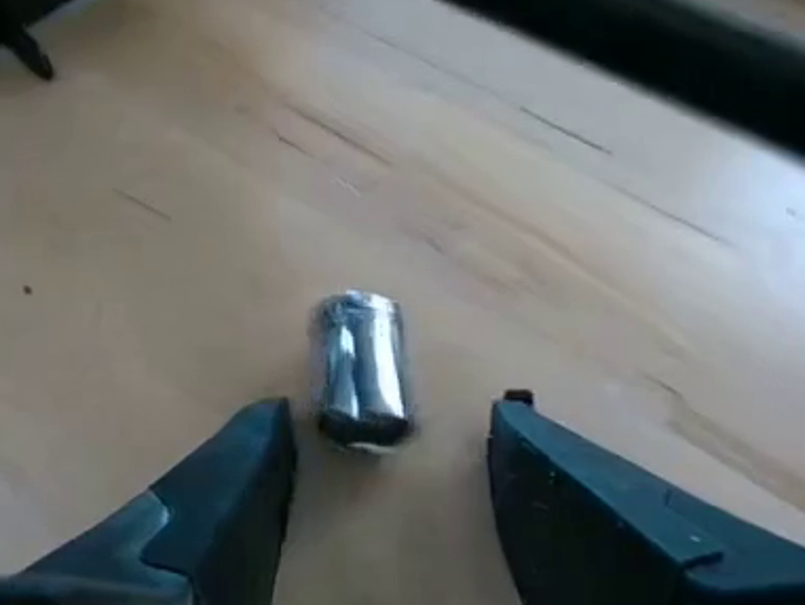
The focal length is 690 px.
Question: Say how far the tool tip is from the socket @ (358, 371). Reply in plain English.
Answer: The distance separating the socket @ (358, 371) from the fingertips is 12 mm.

